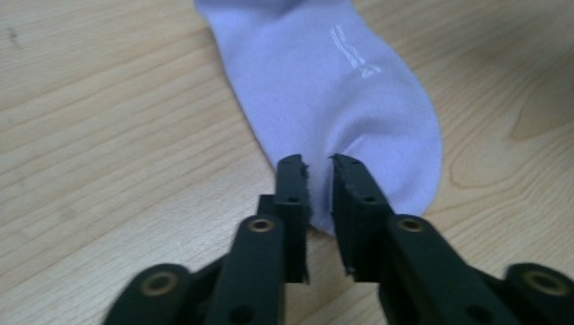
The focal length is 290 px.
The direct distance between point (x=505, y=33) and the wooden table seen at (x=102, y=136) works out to 218 millimeters.
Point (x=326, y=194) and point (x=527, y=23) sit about 172 millimeters from each other.
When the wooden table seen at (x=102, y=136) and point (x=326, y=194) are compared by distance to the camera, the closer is point (x=326, y=194).
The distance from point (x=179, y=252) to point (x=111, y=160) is 50 millimeters.
